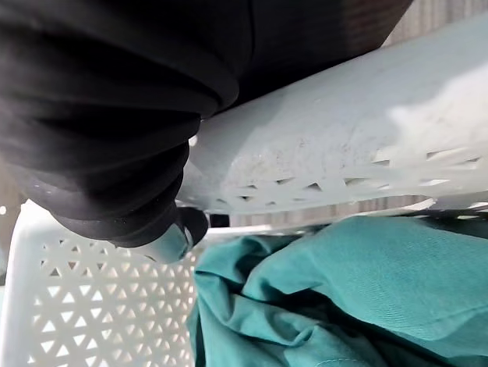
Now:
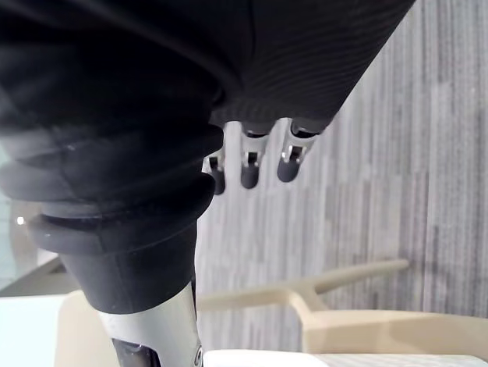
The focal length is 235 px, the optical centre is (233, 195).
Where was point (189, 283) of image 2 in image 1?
on the gripper
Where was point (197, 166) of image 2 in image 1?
on the gripper
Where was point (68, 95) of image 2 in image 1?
on the gripper
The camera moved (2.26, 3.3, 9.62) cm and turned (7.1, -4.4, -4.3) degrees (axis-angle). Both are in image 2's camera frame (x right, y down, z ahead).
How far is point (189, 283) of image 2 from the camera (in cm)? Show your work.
In image 1: it moves with the camera, so can't triangulate
Estimated depth: about 9.0 cm
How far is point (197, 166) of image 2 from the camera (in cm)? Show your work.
In image 1: it moves with the camera, so can't triangulate
Estimated depth: about 6.9 cm
